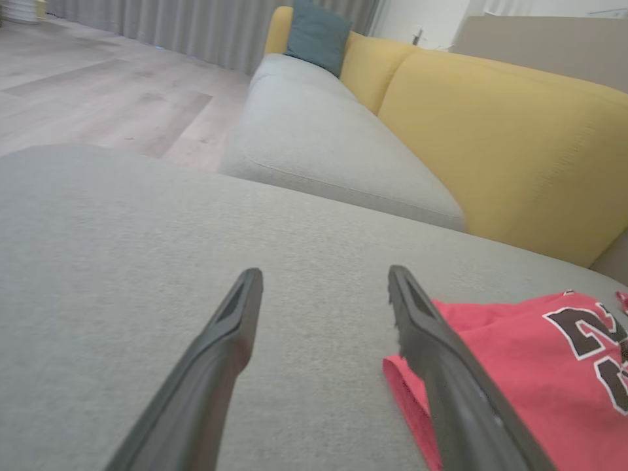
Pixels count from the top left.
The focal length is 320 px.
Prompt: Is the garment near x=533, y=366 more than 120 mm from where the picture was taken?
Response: yes

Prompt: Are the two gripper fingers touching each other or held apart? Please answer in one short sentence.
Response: The gripper fingers are held apart.

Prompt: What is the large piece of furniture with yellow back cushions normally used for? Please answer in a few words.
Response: Sitting or lounging

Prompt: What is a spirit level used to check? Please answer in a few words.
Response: Whether a surface is level

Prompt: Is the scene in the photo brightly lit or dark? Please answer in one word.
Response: Bright

